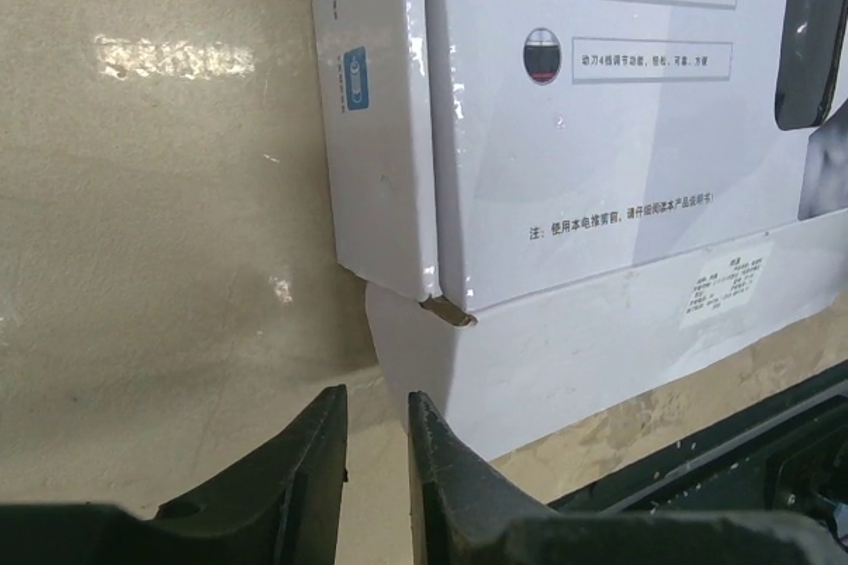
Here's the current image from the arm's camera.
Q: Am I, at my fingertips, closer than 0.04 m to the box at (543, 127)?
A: no
